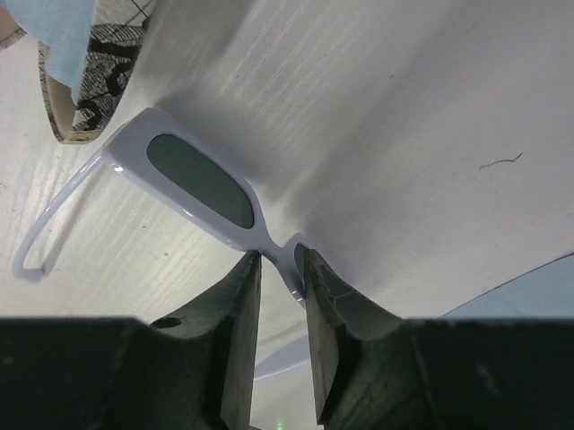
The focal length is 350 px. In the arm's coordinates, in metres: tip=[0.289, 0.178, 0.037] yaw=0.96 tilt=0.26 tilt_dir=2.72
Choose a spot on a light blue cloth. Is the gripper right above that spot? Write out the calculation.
Light blue cloth: at (66, 17)
Spot straight below the gripper: (282, 255)
Error right in the picture ≈ -0.061 m
Error up in the picture ≈ 0.089 m
Picture right, in the arm's axes = (cos(yaw), sin(yaw)) = (cos(0.96), sin(0.96)) = (0.574, 0.819)
Picture up, in the arm's axes = (-sin(yaw), cos(yaw)) = (-0.819, 0.574)
Move = error right × picture right + error up × picture up = -0.061 × (0.574, 0.819) + 0.089 × (-0.819, 0.574) = (-0.108, 0.001) m
Goal = tip + move = (0.289, 0.178) + (-0.108, 0.001) = (0.181, 0.179) m
Length of the move = √((-0.108)² + 0.001²) = 0.108 m
Lined up (within 0.02 m)? 0.108 ≥ 0.02, so no
